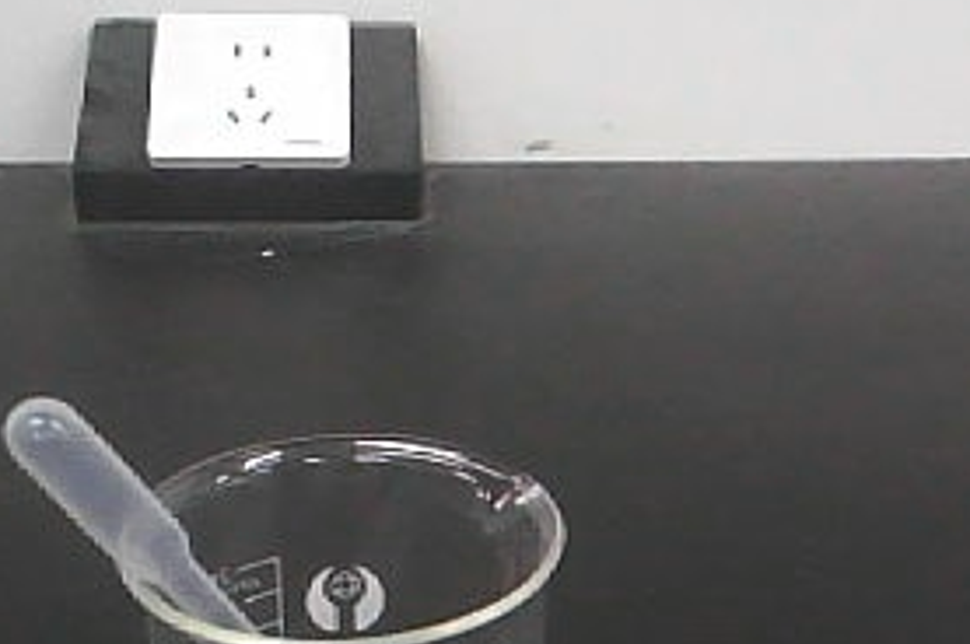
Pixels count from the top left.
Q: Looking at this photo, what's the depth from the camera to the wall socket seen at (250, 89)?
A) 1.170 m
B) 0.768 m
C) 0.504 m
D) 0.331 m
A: B) 0.768 m
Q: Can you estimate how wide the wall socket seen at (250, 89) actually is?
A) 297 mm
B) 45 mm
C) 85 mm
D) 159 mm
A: C) 85 mm
